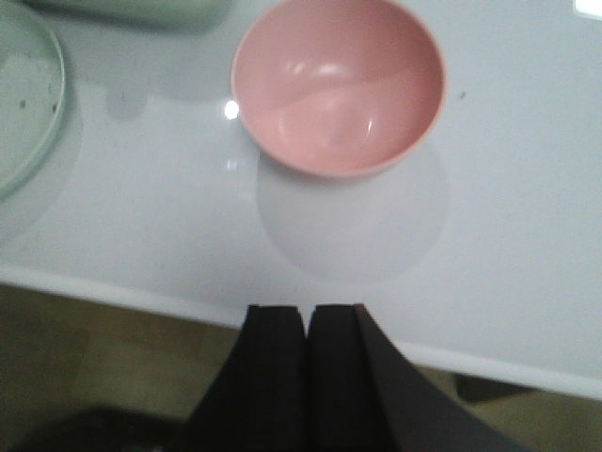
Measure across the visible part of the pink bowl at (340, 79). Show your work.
Actual span ≈ 13.4 cm
Opposite edges: (232, 88), (443, 88)
Span in the image = 443 - 232 = 211 px
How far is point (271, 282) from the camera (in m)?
0.308
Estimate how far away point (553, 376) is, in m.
0.289
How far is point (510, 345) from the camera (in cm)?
29.4
